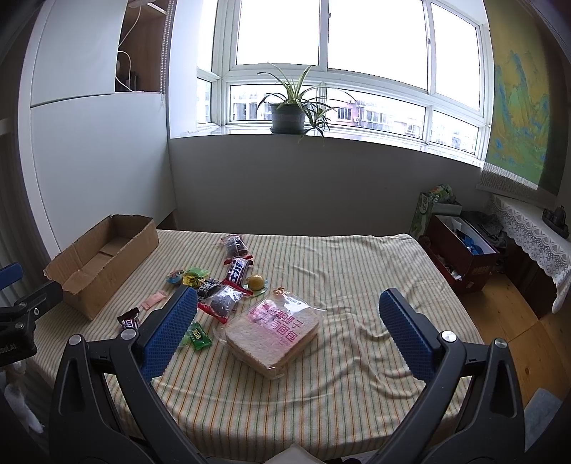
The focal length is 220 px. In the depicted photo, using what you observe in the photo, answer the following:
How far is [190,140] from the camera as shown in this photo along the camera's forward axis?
787mm

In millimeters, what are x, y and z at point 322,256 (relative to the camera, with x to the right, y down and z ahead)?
(73, 63, 437)

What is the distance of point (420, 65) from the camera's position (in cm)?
114.7

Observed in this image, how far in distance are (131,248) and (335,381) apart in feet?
1.315

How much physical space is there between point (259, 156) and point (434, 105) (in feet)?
4.991

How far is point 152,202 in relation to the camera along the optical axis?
0.731 meters

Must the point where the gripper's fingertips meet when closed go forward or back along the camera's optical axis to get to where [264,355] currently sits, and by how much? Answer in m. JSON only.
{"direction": "forward", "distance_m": 0.082}

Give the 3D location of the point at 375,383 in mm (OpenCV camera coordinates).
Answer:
(107, 192, 199)

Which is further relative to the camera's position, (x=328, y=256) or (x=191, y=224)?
(x=191, y=224)

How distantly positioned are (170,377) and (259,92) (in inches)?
64.01

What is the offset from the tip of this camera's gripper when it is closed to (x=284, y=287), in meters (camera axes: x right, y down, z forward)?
(-0.004, 0.068, 0.230)

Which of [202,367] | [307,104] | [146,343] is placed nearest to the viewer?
[146,343]

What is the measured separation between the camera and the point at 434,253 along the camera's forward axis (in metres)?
0.750

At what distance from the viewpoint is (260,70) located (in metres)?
1.238

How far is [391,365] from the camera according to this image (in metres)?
0.218

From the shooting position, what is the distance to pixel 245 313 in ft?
0.869

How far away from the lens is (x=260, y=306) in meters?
0.277

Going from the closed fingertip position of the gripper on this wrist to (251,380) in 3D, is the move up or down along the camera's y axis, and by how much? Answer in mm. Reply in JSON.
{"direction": "down", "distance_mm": 145}

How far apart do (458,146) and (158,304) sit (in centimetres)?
224.2

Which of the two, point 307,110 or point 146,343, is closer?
point 146,343

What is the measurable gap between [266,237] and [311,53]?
1438 millimetres

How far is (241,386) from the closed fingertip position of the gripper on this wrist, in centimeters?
17.4

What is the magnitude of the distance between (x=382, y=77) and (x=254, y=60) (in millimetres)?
945

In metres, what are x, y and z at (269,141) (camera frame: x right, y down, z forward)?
(-0.065, -0.317, 0.792)

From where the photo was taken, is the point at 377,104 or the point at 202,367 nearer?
the point at 202,367

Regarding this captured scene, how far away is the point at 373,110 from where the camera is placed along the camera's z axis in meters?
1.365

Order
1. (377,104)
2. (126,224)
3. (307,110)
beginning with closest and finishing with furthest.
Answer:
(126,224)
(307,110)
(377,104)
